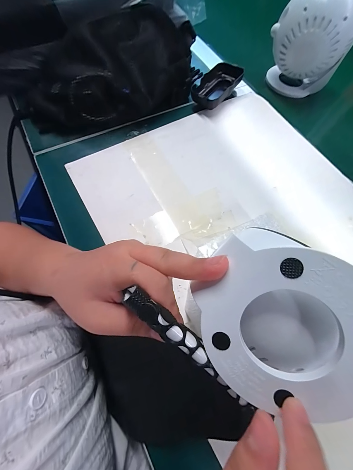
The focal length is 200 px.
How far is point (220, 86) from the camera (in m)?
0.345
